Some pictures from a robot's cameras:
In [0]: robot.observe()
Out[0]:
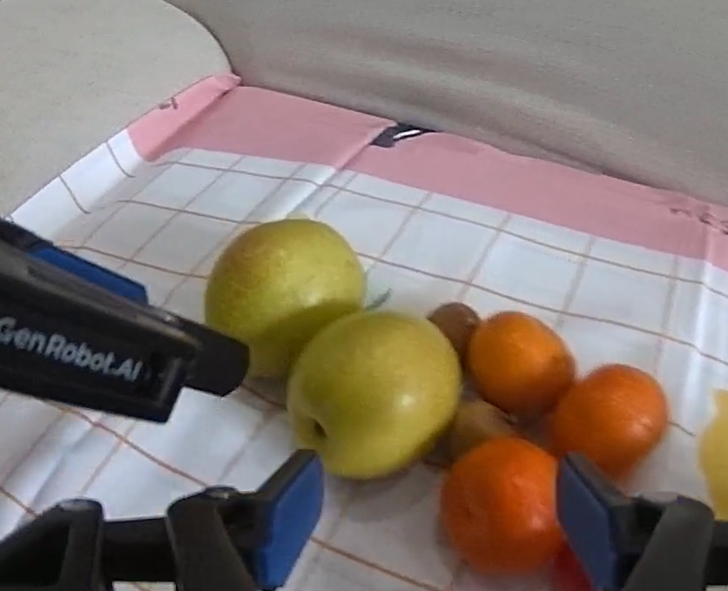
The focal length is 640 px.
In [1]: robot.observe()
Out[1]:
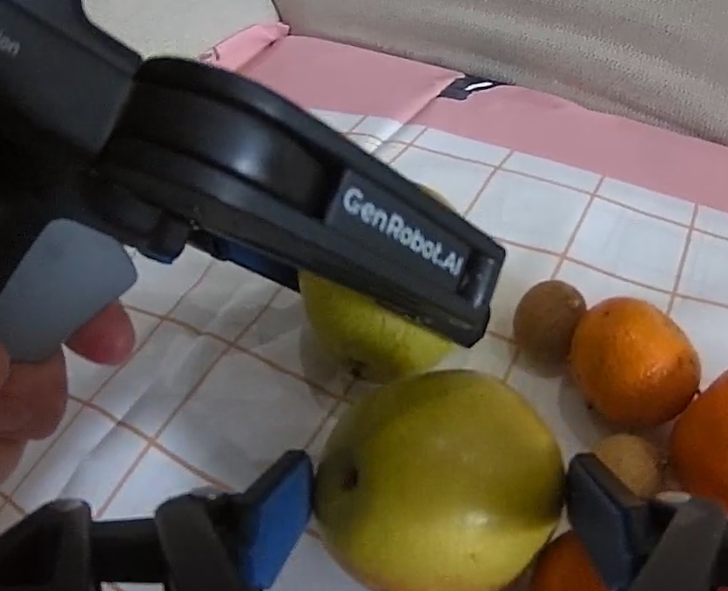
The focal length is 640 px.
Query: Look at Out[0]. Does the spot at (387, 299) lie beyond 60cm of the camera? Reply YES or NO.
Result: NO.
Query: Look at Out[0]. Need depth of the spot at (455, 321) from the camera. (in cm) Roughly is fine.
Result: Roughly 28cm.
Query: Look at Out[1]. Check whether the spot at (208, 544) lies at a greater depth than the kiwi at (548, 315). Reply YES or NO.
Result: NO.
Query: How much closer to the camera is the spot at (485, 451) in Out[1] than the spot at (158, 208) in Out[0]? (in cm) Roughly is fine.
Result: 28cm.
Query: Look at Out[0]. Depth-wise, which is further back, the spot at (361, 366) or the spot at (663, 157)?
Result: The spot at (663, 157).
